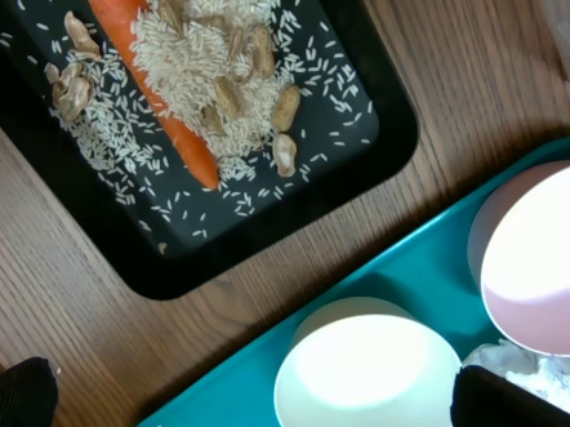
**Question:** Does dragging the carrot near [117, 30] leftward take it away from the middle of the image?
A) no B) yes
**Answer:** B)

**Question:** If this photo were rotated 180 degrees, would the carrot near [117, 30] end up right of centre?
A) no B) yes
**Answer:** B)

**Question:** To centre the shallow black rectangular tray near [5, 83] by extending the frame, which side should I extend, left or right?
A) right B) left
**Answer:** B)

